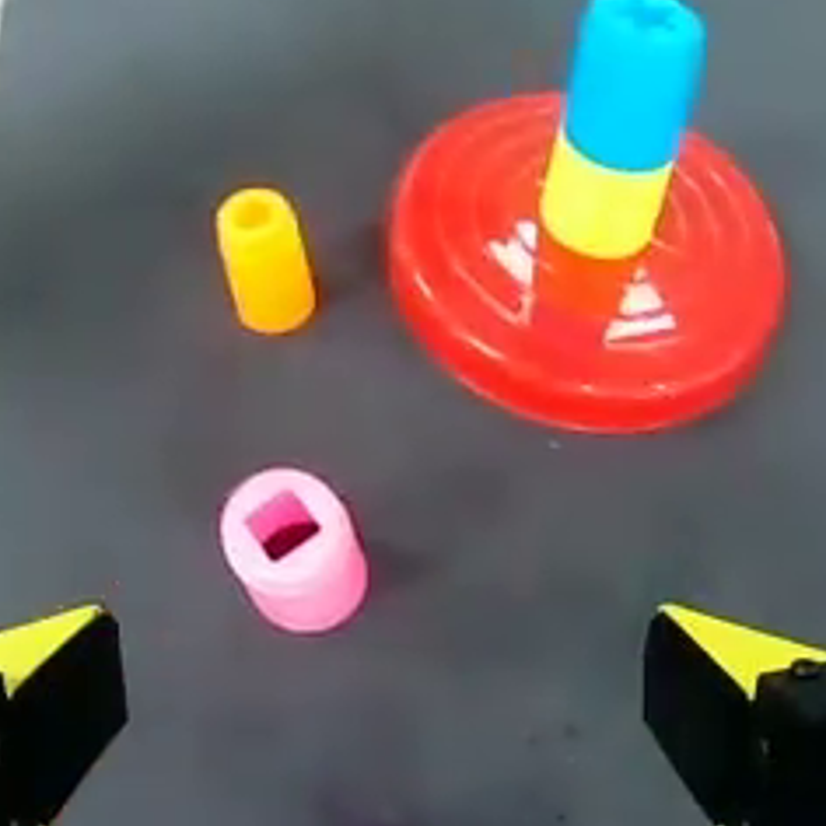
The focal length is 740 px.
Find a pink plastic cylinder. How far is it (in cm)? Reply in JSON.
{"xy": [288, 526], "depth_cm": 21.2}
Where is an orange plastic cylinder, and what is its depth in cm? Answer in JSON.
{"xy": [257, 225], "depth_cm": 26.8}
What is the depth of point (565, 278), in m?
0.281
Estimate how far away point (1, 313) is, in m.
0.306
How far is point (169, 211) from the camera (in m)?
0.334
